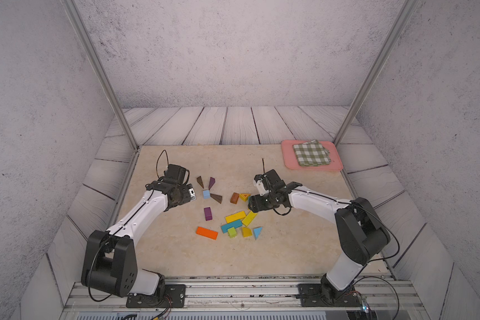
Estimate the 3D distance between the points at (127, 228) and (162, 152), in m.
0.339
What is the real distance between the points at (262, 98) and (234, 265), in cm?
76.8
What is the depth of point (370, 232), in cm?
49.1
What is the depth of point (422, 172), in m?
0.722
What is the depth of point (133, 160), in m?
1.231
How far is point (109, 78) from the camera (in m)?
0.957
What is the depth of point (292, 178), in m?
1.105
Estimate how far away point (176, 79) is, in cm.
97.0
